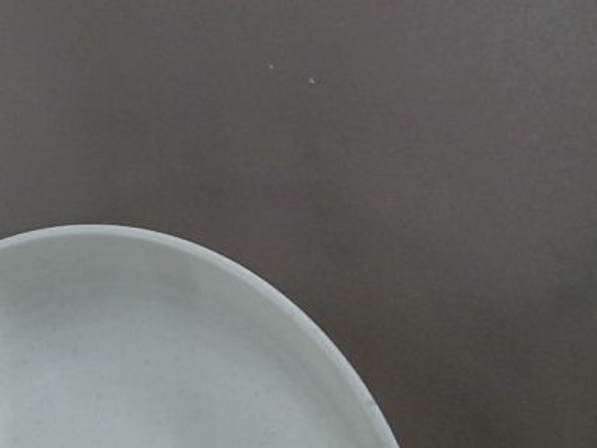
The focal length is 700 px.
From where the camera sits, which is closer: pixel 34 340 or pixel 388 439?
pixel 388 439

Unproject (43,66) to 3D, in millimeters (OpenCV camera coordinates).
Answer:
(-91, -56, 248)

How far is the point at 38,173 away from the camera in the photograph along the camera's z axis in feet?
0.784

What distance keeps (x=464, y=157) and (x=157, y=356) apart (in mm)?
108

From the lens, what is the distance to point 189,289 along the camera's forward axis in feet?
0.651

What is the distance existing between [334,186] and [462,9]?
6.5 centimetres

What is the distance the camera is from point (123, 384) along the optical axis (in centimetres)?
21.1

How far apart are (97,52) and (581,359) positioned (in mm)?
181

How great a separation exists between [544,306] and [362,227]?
0.054 meters

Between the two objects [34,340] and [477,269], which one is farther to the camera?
[34,340]

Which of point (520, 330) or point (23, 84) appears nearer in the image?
point (520, 330)

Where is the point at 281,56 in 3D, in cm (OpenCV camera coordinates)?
(-0.5, -5.3, 22.5)

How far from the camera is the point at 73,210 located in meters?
0.233

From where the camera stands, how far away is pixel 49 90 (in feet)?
0.805

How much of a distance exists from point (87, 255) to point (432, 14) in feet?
0.413

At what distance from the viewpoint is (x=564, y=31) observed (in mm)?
204

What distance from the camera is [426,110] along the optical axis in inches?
8.25

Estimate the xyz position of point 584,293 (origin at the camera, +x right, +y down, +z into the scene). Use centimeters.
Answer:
(7.6, 1.9, 18.8)

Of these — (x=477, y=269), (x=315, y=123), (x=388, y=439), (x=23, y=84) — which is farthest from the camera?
(x=23, y=84)

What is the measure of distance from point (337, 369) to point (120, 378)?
72mm

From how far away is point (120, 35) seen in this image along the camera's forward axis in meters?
0.242

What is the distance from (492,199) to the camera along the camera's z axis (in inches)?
7.85

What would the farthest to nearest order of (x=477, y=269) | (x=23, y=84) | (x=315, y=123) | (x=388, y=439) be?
(x=23, y=84), (x=315, y=123), (x=477, y=269), (x=388, y=439)
